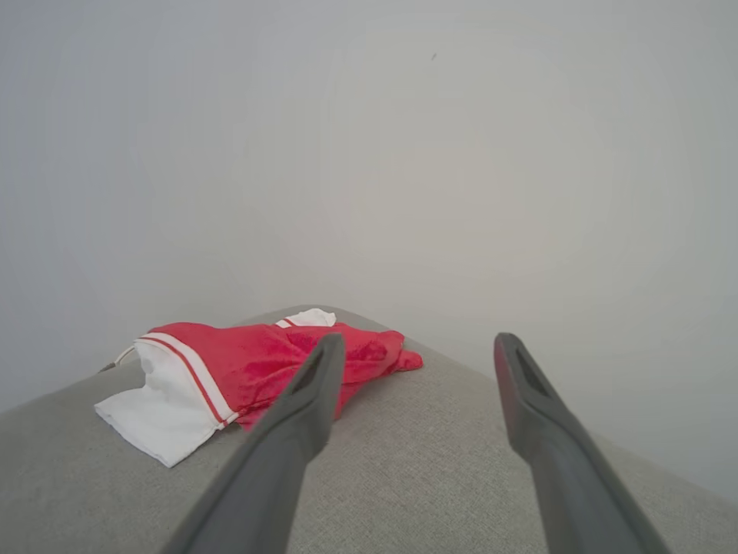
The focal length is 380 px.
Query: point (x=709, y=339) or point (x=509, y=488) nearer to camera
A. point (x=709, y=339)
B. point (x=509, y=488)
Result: B.
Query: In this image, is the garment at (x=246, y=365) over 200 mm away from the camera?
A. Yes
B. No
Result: A.
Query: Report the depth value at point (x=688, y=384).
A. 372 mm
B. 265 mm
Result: A.
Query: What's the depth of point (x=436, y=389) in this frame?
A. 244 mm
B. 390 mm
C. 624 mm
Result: B.
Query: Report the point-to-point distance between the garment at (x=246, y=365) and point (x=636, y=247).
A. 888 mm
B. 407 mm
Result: B.
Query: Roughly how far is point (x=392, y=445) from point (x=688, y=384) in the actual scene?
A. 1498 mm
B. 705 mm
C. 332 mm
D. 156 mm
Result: C.
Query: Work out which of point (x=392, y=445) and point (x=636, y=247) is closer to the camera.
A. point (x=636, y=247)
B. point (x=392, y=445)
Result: B.
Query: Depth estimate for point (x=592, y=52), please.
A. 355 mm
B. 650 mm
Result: A.
